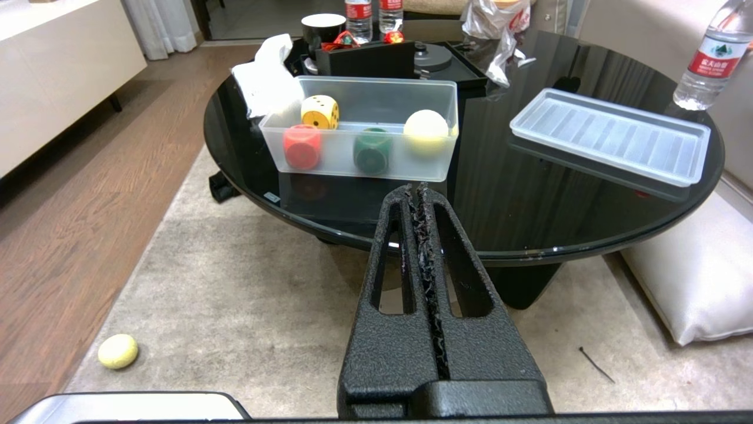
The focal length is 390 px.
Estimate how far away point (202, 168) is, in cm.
131.9
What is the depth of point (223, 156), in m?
0.593
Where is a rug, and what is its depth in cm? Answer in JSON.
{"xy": [247, 307], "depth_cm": 87.8}
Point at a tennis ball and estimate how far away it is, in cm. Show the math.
Pixel: (117, 351)
Edge pixels: (110, 337), (125, 367)
Span in the image = √((125 − 110)² + (367 − 337)²) = 34 px
True span ≈ 6.7 cm
Depth = focal length × true span / span in the image = 390 × 6.7 / 34 = 76.9 cm
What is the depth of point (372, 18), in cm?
103.1
